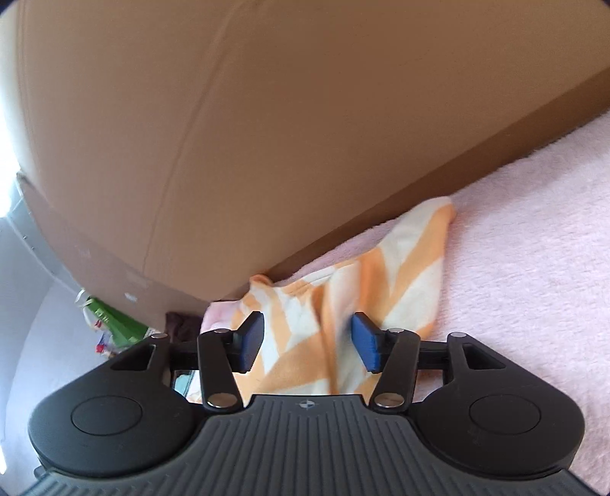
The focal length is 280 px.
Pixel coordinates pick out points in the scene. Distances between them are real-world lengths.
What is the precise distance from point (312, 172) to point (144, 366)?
0.172 m

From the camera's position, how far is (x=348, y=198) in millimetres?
218

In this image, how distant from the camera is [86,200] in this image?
0.299 m

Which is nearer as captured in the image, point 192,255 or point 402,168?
point 402,168

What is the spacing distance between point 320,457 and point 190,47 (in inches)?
7.68

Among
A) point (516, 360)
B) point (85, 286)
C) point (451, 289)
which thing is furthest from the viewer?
point (85, 286)

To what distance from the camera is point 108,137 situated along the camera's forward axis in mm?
200

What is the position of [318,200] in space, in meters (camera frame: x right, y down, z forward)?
(0.007, -0.038, 0.228)

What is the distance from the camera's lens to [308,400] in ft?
0.184

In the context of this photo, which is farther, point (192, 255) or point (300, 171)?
point (192, 255)

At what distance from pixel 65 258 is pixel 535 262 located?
1.030m

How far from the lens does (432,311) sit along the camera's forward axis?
0.116 meters

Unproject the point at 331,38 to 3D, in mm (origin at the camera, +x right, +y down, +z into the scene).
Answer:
(11, -109, 118)

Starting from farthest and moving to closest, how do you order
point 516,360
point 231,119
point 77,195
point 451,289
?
point 77,195
point 231,119
point 451,289
point 516,360

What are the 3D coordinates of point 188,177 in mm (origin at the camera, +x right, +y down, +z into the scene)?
(-109, -63, 233)

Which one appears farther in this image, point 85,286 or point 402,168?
point 85,286

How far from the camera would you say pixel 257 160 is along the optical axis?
0.672ft

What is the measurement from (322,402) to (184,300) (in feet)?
2.065

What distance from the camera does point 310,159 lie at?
196 mm

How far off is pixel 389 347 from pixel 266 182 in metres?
0.168

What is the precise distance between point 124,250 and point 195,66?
0.369m

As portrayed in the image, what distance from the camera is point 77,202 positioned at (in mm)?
309

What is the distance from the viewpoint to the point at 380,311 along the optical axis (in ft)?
0.465
